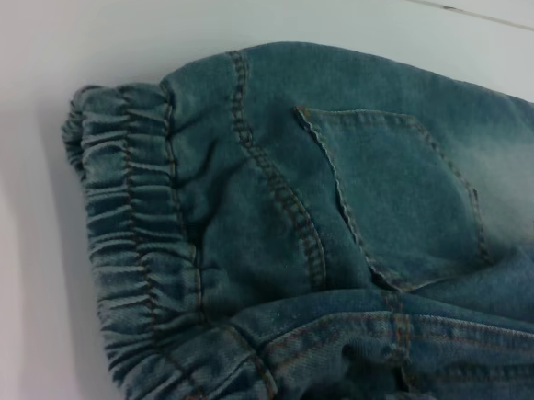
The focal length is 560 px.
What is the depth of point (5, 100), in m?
0.24
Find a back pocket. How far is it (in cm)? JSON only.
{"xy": [407, 204], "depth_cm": 33.1}
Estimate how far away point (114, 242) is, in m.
0.23
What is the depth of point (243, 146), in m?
0.28
